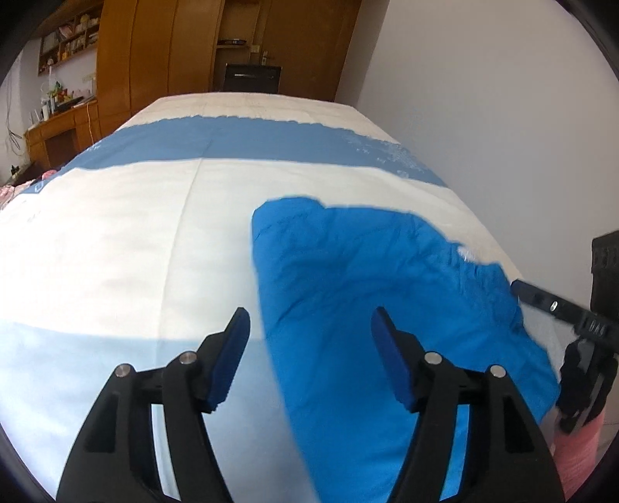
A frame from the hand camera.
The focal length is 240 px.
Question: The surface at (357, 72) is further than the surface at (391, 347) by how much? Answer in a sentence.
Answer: From the camera, the surface at (357, 72) is more distant than the surface at (391, 347) by 1698 mm.

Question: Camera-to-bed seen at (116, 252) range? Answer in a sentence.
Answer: The depth at the bed seen at (116, 252) is 222 mm.

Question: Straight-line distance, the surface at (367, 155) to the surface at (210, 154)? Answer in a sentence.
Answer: From the surface at (367, 155) to the surface at (210, 154) it is 385 mm.

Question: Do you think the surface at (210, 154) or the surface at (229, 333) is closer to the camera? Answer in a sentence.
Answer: In this photo, of the surface at (210, 154) and the surface at (229, 333), the one closer to the camera is the surface at (229, 333).

